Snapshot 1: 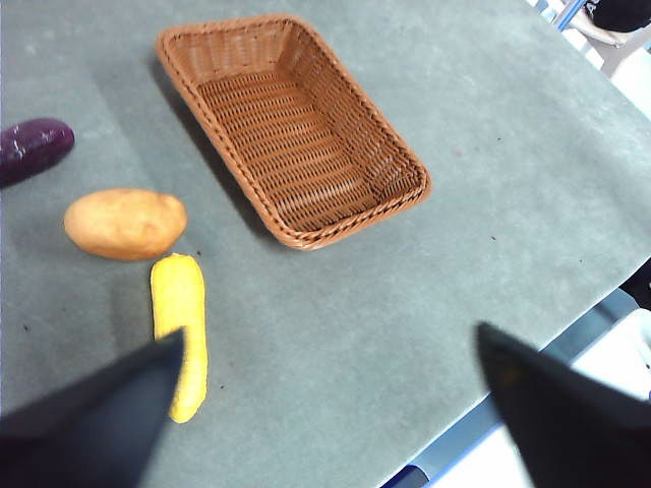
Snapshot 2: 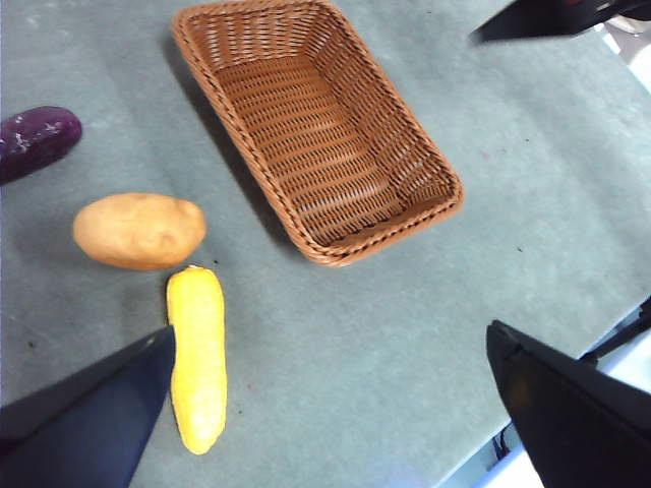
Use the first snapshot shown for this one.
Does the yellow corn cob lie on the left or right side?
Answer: left
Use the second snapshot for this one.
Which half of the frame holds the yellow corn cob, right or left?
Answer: left
